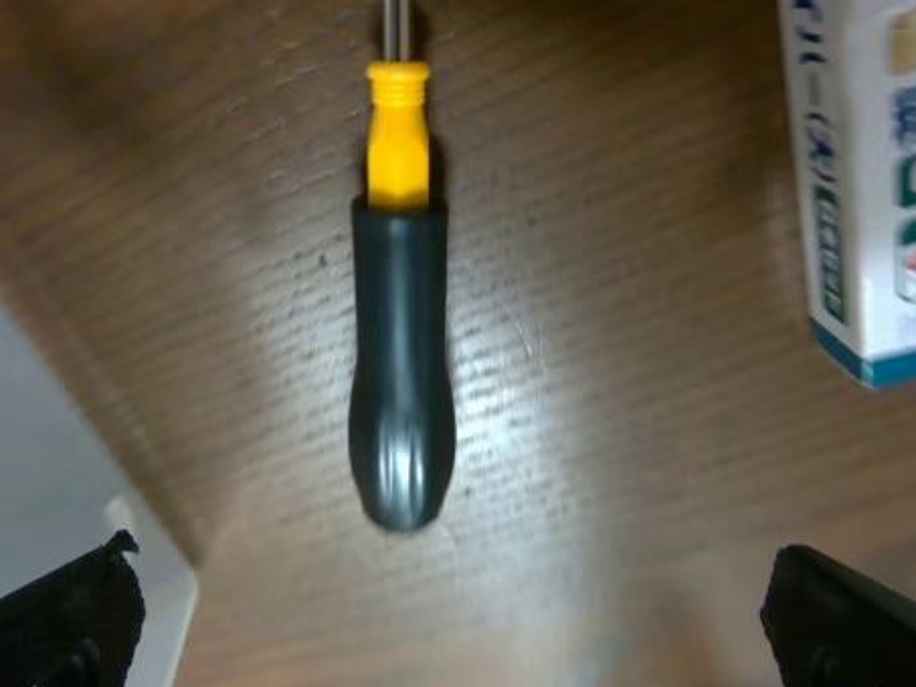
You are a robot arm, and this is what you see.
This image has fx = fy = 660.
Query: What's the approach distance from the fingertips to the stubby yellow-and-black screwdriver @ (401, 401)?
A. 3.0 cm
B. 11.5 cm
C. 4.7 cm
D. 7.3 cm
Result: C
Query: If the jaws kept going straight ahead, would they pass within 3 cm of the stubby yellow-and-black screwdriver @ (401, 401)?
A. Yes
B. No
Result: A
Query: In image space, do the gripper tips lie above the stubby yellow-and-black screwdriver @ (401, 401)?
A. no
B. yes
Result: A
